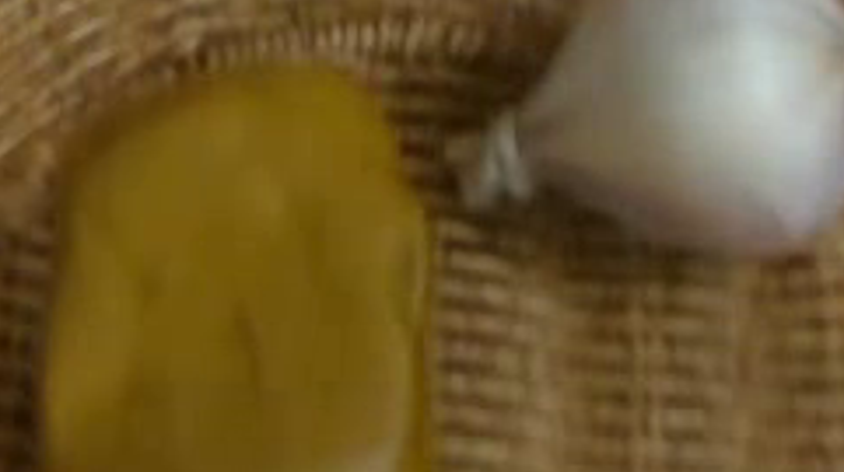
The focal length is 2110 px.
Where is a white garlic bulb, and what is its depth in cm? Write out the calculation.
Position in the image: (716, 99)
Endpoints: (578, 25), (812, 236)
Apparent size = √((812 - 578)² + (236 - 25)²) = 315 px
True size ≈ 4.5 cm
Distance = focal length · true size / apparent size = 2110 · 4.5 / 315 = 30.1 cm
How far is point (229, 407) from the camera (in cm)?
26.7
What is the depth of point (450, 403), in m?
0.316
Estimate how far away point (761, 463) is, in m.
0.312
